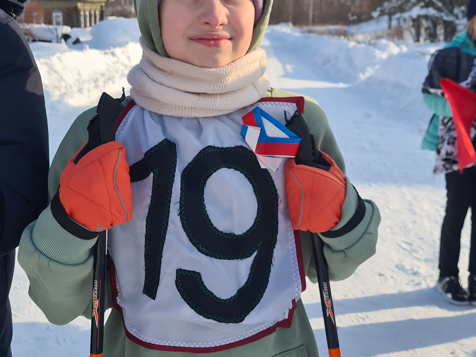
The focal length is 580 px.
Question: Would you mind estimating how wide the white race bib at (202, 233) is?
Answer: about 26.9 cm

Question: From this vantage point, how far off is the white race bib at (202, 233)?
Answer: about 84.5 cm

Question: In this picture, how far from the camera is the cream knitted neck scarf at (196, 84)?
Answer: about 88.4 cm

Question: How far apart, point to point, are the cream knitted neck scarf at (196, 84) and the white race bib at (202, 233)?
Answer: about 22.0 cm

